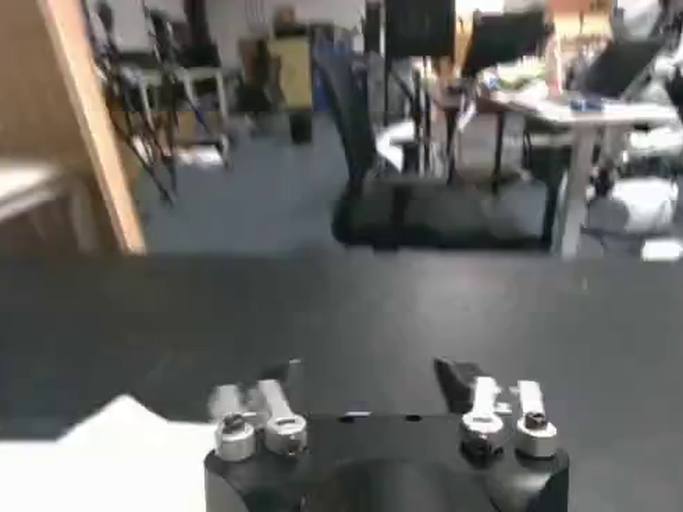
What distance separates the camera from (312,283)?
47.5 centimetres

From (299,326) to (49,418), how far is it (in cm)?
19.4

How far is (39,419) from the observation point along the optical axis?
1.013 feet

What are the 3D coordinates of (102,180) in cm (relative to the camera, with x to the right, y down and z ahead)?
(-54.8, -17.3, 104.3)

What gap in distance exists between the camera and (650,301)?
404 millimetres

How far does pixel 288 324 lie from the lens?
40.4cm

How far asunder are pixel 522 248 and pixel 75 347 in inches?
90.53

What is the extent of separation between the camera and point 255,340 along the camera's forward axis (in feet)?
1.259

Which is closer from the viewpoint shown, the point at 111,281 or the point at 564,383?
the point at 564,383

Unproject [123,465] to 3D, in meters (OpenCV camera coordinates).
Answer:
(-0.132, 0.126, 0.271)

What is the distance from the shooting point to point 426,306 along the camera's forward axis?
418 millimetres

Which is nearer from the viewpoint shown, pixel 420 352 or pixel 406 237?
pixel 420 352

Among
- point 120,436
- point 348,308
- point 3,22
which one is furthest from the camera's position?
point 3,22

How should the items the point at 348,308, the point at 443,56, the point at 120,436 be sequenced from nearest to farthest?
the point at 120,436 < the point at 348,308 < the point at 443,56

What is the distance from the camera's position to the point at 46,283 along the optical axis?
504 mm

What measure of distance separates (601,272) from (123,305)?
0.486m

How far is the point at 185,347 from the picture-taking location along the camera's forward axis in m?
0.380

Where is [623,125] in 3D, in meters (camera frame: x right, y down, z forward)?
(0.830, -0.381, 1.313)

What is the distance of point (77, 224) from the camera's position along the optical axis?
4.056ft

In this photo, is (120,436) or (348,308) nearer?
(120,436)

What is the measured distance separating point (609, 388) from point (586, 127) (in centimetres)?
122.2

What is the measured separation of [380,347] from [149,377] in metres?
0.180

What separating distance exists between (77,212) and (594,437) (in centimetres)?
130.8
